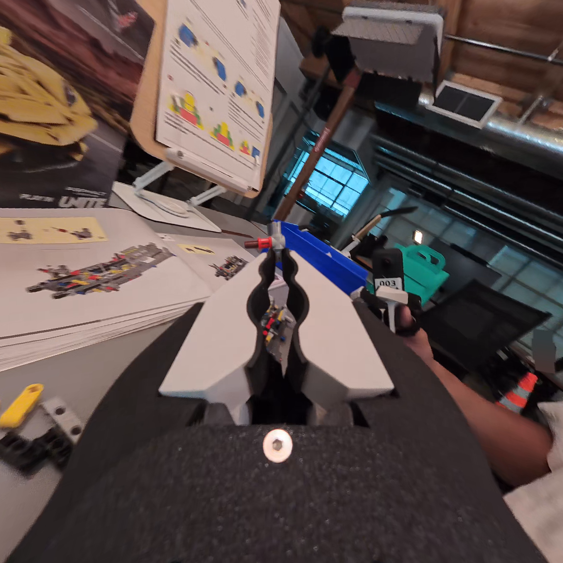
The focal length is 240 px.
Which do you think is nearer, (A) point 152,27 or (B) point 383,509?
(B) point 383,509

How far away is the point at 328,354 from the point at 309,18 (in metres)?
5.774

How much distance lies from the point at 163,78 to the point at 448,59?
4325mm

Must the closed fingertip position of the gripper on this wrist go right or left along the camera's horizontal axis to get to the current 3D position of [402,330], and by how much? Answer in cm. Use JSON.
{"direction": "right", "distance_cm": 15.2}

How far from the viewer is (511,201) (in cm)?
417.5

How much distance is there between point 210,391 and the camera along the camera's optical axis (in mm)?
64

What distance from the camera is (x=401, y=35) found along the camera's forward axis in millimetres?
570

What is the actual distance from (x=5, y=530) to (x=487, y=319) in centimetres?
151.8

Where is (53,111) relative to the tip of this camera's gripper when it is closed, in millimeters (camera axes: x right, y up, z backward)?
(-241, 165, -97)

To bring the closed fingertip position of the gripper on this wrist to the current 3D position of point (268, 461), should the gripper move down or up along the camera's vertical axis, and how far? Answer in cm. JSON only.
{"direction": "down", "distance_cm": 5.1}

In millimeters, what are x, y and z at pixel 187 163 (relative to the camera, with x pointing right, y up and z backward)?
(-167, 211, -421)

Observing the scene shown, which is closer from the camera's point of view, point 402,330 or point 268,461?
point 268,461

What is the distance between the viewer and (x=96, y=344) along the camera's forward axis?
19.2cm

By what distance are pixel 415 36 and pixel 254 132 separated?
43.9cm

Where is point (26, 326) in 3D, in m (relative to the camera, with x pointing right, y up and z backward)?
(-0.187, -0.033, -0.173)

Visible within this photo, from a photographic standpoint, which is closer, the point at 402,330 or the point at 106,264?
the point at 106,264

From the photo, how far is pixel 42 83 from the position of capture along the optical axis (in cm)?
23.2

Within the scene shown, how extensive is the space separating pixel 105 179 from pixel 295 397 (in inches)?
15.05

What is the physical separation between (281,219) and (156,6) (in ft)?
15.032

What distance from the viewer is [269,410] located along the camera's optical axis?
0.689 ft

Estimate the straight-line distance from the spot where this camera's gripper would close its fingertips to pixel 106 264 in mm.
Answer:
229

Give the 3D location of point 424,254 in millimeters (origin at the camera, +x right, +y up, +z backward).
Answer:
(797, 151, -1319)

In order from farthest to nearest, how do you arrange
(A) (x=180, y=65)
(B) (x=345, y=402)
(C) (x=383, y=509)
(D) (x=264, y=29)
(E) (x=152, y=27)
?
(D) (x=264, y=29) > (A) (x=180, y=65) > (E) (x=152, y=27) > (B) (x=345, y=402) > (C) (x=383, y=509)

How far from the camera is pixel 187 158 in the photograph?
0.413 metres

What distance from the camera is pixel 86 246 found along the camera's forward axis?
10.69 inches

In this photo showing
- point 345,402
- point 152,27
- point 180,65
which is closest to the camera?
point 345,402

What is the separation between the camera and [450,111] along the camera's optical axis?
2905 mm
